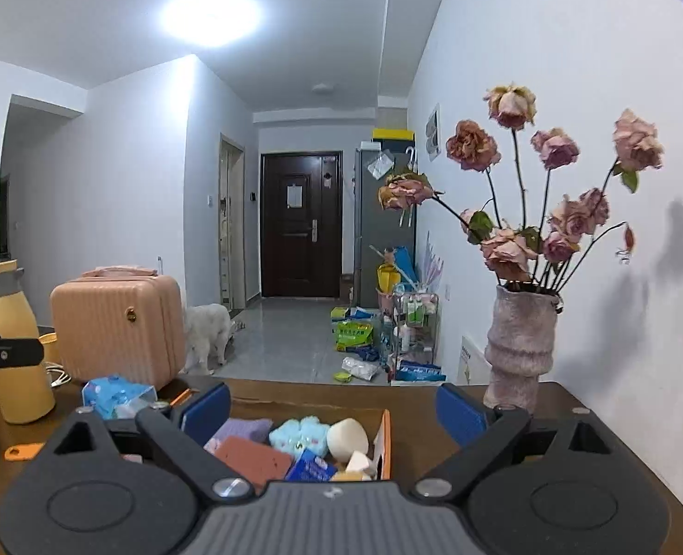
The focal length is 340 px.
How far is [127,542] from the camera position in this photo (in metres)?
0.032

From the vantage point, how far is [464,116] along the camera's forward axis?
1.494 meters

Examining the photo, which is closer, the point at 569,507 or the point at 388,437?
the point at 569,507

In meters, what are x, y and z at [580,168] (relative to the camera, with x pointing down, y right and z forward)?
(-0.260, 0.543, 0.621)

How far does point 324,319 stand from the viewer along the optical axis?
3.872 metres

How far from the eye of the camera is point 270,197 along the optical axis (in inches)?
187.57

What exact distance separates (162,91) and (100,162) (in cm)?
90.6

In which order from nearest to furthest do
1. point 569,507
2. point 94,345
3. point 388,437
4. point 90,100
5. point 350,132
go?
point 569,507 → point 388,437 → point 94,345 → point 90,100 → point 350,132

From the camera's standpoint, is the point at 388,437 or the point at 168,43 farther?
the point at 168,43

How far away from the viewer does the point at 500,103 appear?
0.397 meters

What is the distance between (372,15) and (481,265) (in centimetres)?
210.0

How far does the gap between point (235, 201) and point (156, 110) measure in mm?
1638

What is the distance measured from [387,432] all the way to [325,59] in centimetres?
339.7

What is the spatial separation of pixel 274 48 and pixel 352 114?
185.0 cm

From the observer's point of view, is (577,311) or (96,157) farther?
(96,157)

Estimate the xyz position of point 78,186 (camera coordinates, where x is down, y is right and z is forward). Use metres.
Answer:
(-0.975, -2.602, 2.620)

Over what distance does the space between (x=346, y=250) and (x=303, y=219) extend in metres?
0.745

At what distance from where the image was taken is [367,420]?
1.571 feet

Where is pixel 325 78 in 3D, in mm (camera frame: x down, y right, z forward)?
(-2192, -158, 3352)

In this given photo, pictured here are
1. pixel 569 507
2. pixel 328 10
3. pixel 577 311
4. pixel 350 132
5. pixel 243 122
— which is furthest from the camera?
pixel 350 132

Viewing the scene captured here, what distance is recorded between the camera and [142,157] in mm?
2577

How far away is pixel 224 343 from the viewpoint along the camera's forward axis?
8.351 feet

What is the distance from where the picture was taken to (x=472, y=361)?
1.375m
